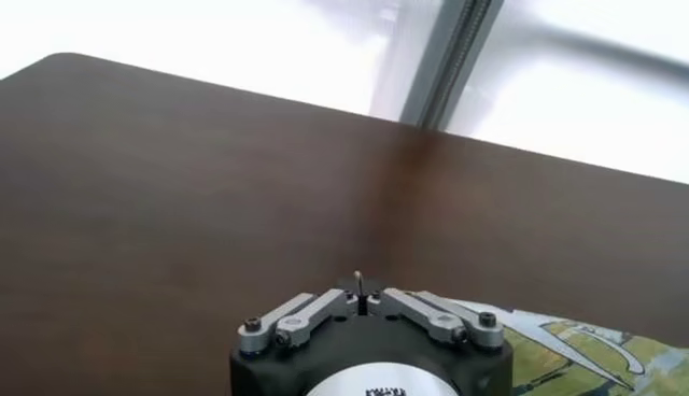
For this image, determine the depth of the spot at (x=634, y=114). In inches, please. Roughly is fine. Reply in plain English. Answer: The camera is separated from the spot at (x=634, y=114) by 27 in.
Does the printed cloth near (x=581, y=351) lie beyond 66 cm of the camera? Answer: no
